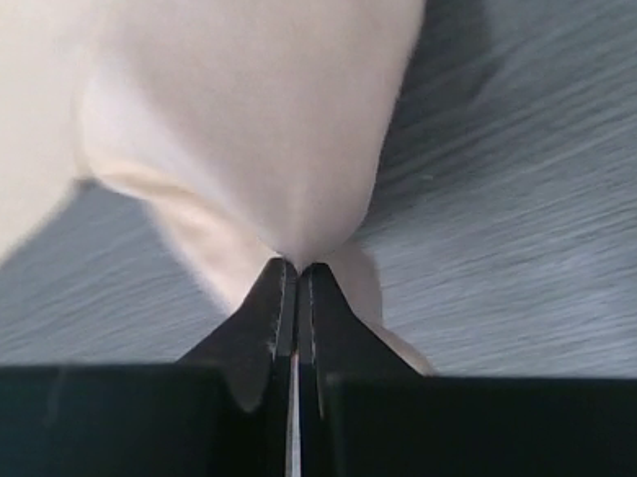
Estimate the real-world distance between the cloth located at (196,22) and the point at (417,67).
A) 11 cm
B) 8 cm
B) 8 cm

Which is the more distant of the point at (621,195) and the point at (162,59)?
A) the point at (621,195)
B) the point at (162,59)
B) the point at (162,59)

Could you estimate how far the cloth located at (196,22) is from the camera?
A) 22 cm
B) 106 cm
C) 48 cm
A) 22 cm

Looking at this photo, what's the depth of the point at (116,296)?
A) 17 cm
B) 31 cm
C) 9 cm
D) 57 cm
B) 31 cm

